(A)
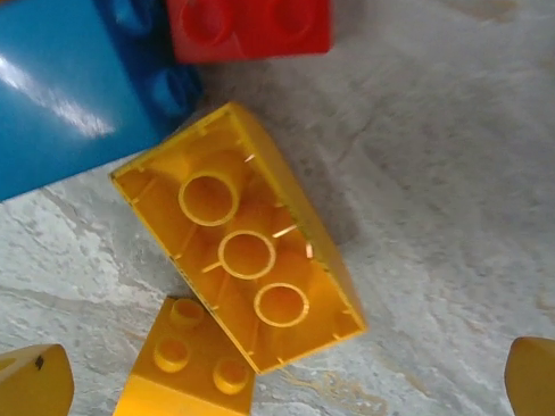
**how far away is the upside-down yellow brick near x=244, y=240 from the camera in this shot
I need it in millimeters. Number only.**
108

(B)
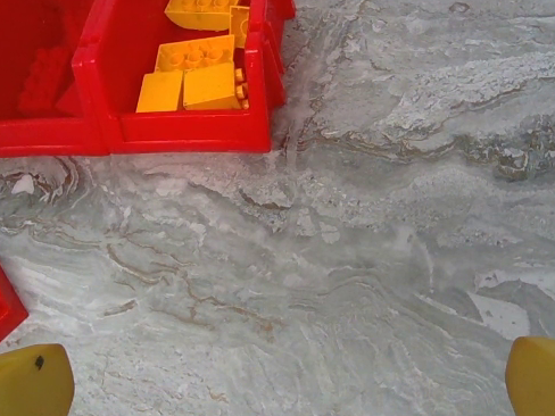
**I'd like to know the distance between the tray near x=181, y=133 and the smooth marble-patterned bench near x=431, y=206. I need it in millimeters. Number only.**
170

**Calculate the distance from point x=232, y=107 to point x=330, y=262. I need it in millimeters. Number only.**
129

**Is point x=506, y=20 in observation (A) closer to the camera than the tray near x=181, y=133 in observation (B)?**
yes

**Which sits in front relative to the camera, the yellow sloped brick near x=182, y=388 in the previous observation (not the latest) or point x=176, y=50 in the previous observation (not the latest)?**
point x=176, y=50 in the previous observation (not the latest)

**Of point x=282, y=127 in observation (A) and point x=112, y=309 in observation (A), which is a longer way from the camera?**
point x=112, y=309 in observation (A)

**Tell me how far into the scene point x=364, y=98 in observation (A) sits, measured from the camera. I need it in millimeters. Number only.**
108

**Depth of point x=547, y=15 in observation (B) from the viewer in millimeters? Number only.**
314

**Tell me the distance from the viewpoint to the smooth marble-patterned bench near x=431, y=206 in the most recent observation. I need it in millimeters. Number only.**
279

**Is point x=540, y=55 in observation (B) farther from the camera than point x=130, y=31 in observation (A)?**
yes

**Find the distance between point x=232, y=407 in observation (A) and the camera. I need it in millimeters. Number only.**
111

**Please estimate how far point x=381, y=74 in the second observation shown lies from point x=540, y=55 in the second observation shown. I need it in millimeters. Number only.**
110

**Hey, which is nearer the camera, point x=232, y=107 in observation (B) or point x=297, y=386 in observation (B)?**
point x=297, y=386 in observation (B)

